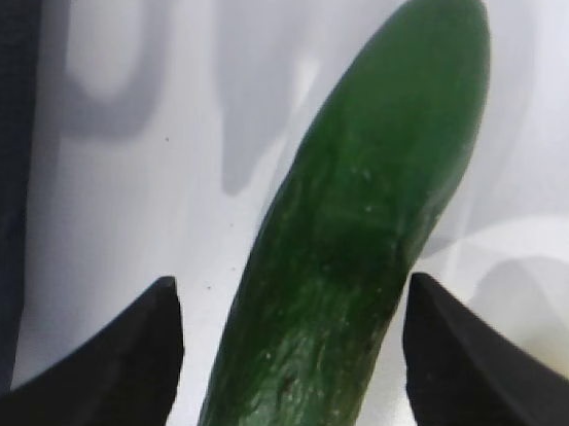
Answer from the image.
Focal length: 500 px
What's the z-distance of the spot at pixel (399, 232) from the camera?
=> 10.7 cm
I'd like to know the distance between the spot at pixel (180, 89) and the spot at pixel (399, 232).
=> 8.2 cm
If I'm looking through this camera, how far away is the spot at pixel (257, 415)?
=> 10.9 cm
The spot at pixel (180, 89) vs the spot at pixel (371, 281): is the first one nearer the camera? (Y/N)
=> N
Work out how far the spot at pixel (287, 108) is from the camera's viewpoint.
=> 14.2 cm
